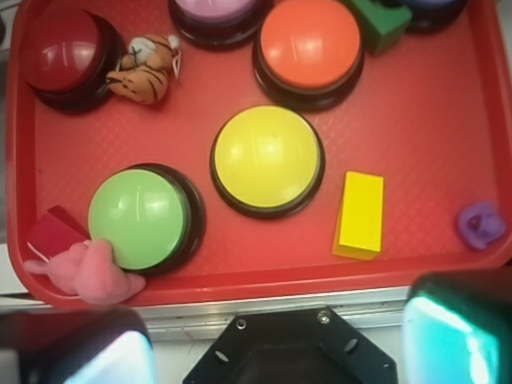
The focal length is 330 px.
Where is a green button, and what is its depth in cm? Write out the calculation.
Pixel: (140, 211)
Opposite edges: (104, 182), (173, 251)
Span in pixels = √((173 − 104)² + (251 − 182)²) = 98 px
True span ≈ 6.9 cm
Depth = focal length × true span / span in pixels = 330 × 6.9 / 98 = 23.2 cm
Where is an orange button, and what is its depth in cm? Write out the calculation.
Pixel: (310, 39)
Opposite edges: (260, 41), (359, 41)
Span in pixels = 359 − 260 = 99 px
True span ≈ 7.1 cm
Depth = focal length × true span / span in pixels = 330 × 7.1 / 99 = 23.7 cm
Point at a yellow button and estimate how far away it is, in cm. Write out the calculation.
Pixel: (266, 160)
Opposite edges: (212, 161), (323, 161)
Span in pixels = 323 − 212 = 111 px
True span ≈ 7.9 cm
Depth = focal length × true span / span in pixels = 330 × 7.9 / 111 = 23.5 cm
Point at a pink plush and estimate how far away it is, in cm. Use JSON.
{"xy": [85, 271], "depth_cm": 21.5}
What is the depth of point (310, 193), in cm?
23.8
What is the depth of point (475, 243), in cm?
24.3
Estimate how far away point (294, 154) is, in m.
0.23
